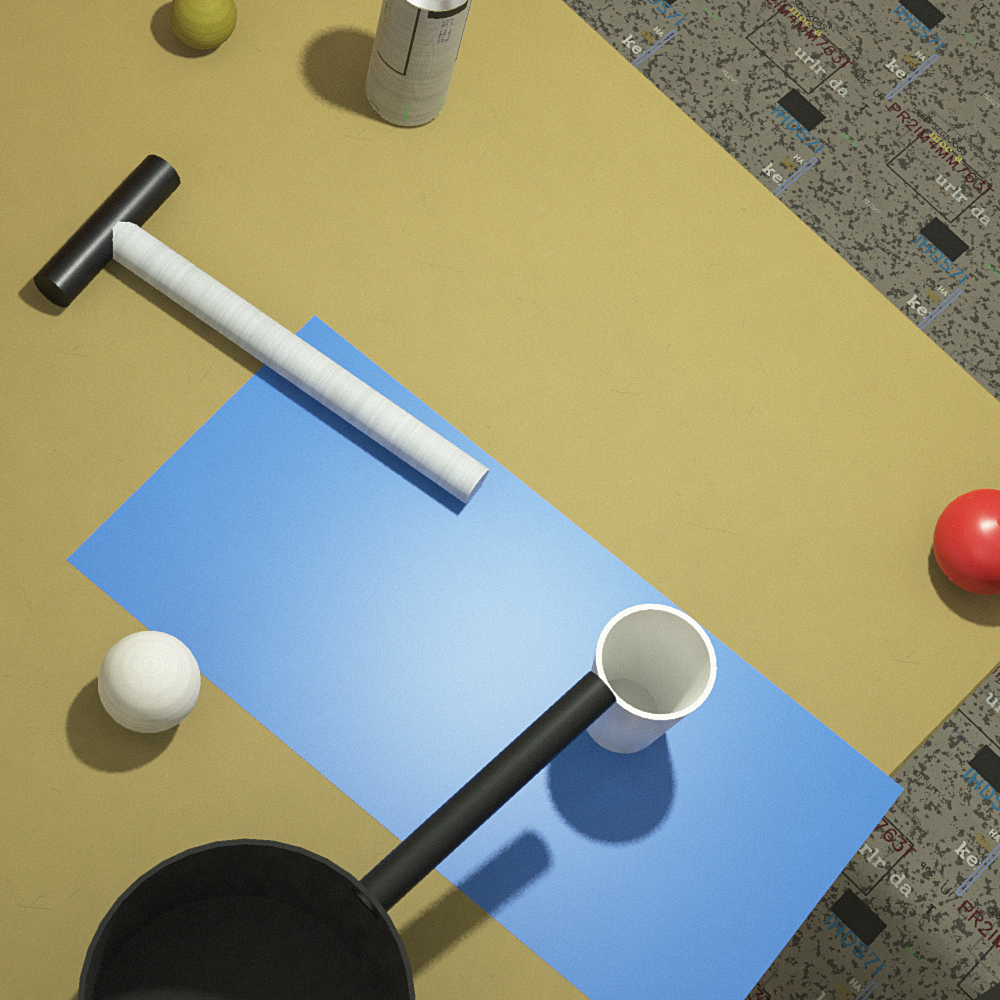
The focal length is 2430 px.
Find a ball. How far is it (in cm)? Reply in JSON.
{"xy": [149, 682], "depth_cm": 132.7}
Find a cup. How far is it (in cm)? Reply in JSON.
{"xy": [650, 674], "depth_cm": 141.6}
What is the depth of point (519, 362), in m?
1.51
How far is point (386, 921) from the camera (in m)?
1.25
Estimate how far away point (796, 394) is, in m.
1.53
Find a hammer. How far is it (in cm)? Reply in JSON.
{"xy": [242, 324], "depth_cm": 146.1}
